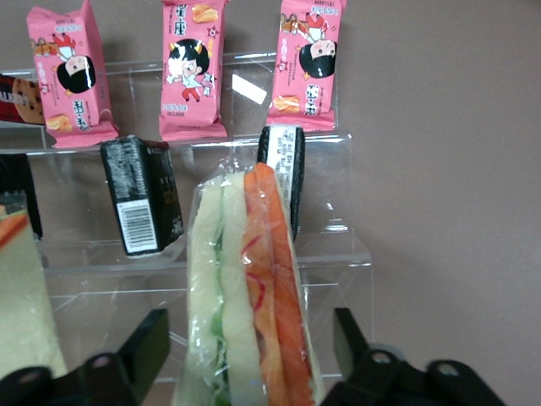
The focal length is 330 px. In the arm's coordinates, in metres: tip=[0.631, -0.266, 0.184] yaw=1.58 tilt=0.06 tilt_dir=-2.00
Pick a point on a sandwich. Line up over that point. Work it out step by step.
Sandwich: pixel (251, 296)
Going straight down, the gripper lands at: (253, 315)
Error right in the image ≈ 0.001 m
Error up in the image ≈ 0.015 m
Image right, in the arm's axes = (cos(yaw), sin(yaw)) = (cos(1.58), sin(1.58)) = (-0.009, 1.000)
Image up, in the arm's axes = (-sin(yaw), cos(yaw)) = (-1.000, -0.009)
Move = error right * image right + error up * image up = 0.001 * (-0.009, 1.000) + 0.015 * (-1.000, -0.009) = (-0.015, 0.001) m
Target = tip + move = (0.631, -0.266) + (-0.015, 0.001) = (0.616, -0.265) m
Length of the move = sqrt((-0.015)^2 + 0.001^2) = 0.015 m
Lined up before moving (within 0.02 m)? 0.015 < 0.02, so yes
